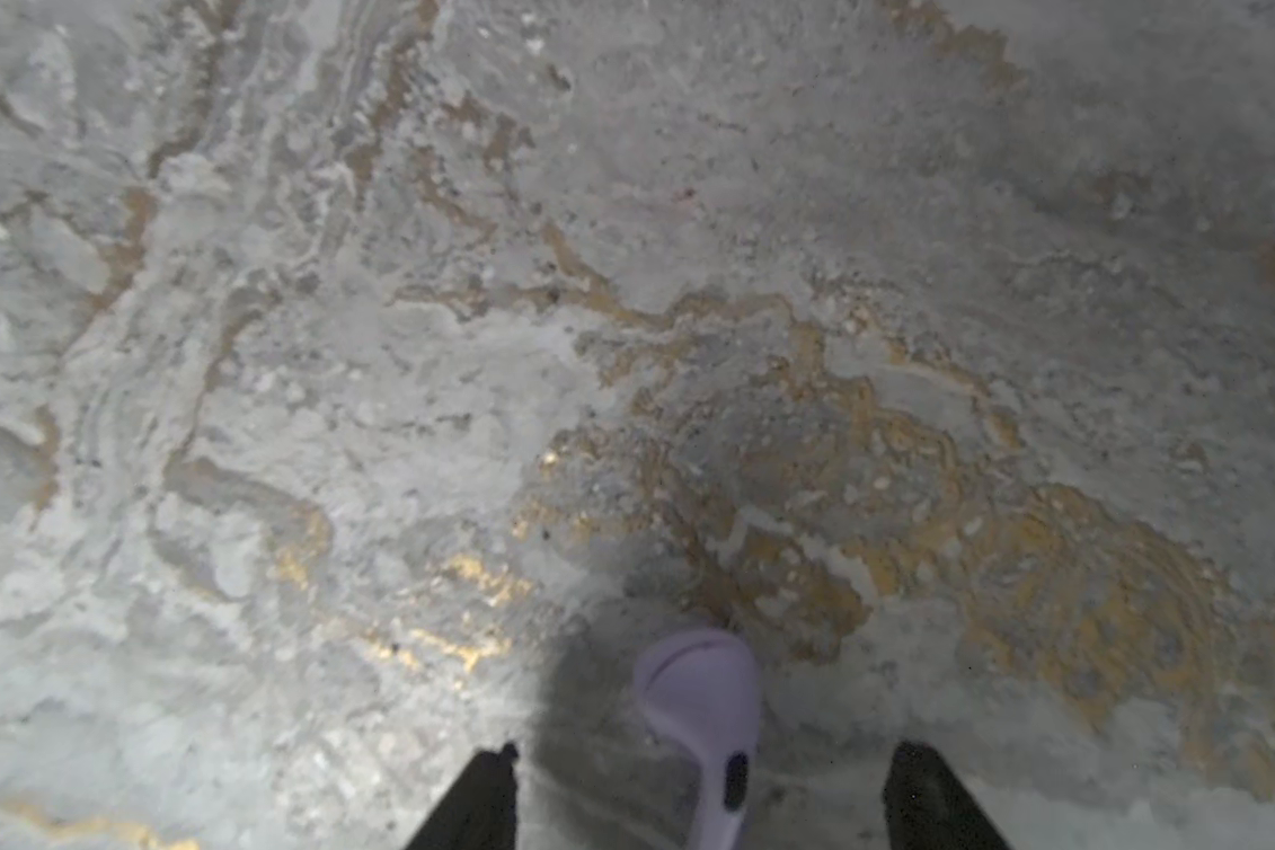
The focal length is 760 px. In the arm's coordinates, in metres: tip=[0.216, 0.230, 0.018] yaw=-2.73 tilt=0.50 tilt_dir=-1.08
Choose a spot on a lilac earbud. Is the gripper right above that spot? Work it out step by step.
Lilac earbud: pixel (693, 683)
Spot straight below the gripper: (696, 782)
Offset right in the picture ≈ -0.001 m
Offset up in the picture ≈ 0.011 m
Picture right, in the arm's axes = (cos(yaw), sin(yaw)) = (cos(-2.73), sin(-2.73)) = (-0.916, -0.400)
Picture up, in the arm's axes = (-sin(yaw), cos(yaw)) = (0.400, -0.916)
Move = offset right × picture right + offset up × picture up = -0.001 × (-0.916, -0.400) + 0.011 × (0.400, -0.916) = (0.005, -0.010) m
Goal = tip + move = (0.216, 0.230) + (0.005, -0.010) = (0.221, 0.220) m
Distance to move = √(0.005² + (-0.010)²) = 0.011 m
Lined up (within 0.02 m)? 0.011 < 0.02, so yes
